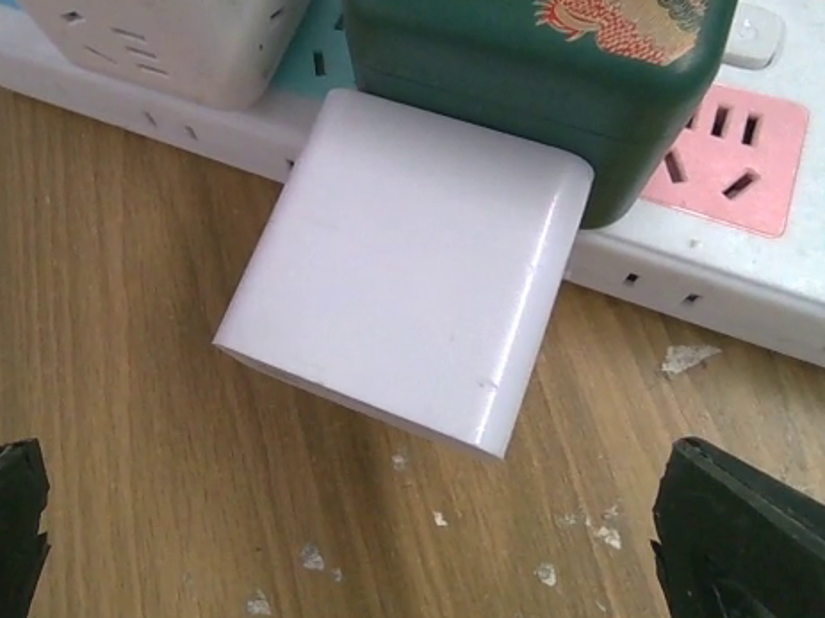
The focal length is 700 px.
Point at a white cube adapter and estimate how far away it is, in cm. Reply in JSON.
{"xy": [398, 292], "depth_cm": 10.9}
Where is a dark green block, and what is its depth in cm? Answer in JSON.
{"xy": [560, 11], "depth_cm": 9.6}
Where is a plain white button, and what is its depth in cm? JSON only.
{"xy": [758, 29], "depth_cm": 15.5}
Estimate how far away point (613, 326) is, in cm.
16.6
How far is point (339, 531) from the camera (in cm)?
15.6
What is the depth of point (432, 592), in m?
0.150
